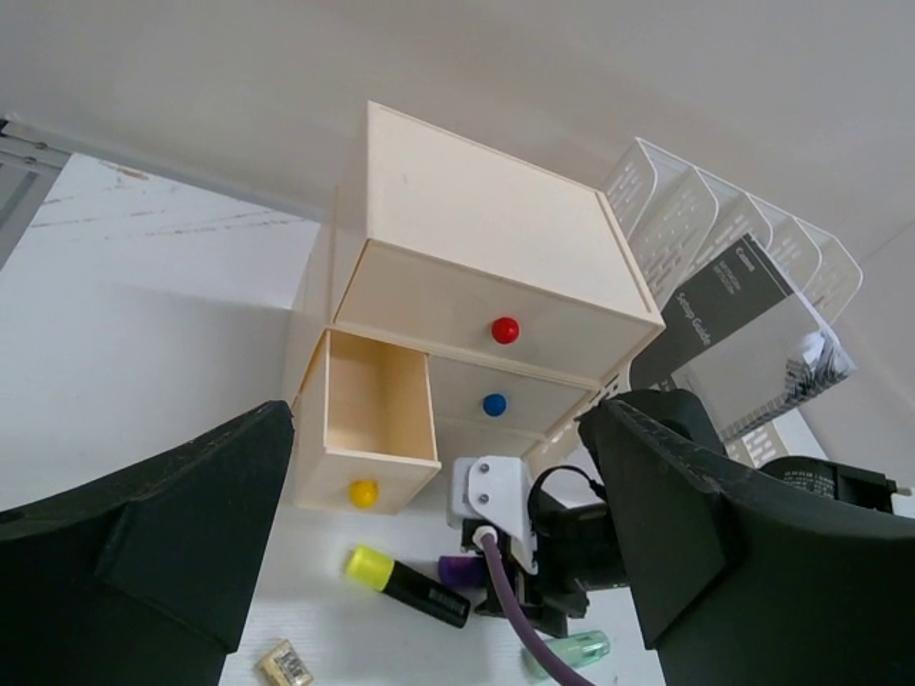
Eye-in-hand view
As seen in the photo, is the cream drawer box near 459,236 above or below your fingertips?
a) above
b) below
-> a
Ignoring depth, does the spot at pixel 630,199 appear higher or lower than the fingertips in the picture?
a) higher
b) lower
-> a
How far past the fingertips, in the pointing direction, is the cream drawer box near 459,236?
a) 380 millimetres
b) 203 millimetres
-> b
